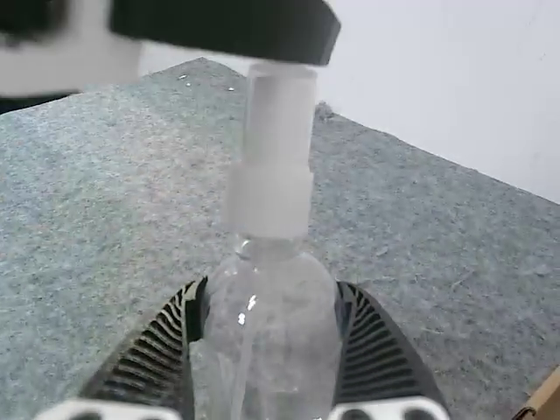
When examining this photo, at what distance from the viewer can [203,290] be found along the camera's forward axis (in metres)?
0.121

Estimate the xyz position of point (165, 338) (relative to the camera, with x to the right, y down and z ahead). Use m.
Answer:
(-0.030, 0.031, 0.096)

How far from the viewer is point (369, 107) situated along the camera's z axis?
1.786 feet

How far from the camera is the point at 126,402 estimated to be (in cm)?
7.6

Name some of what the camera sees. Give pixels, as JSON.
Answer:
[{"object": "clear bottle", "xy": [263, 342]}]

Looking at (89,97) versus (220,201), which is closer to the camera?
(220,201)

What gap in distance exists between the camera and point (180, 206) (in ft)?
1.174

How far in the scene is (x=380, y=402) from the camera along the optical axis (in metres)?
0.076

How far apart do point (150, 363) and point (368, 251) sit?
0.265m

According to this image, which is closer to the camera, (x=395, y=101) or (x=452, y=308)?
(x=452, y=308)

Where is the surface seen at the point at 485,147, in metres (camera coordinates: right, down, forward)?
(0.236, -0.076, 0.473)

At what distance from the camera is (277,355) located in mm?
114

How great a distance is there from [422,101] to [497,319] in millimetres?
302

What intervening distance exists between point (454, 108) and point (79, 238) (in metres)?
0.427

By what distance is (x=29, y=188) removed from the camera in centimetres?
36.6

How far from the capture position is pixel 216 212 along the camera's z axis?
352 millimetres

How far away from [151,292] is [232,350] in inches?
7.37

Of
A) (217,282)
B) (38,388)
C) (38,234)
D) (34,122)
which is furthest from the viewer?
(34,122)
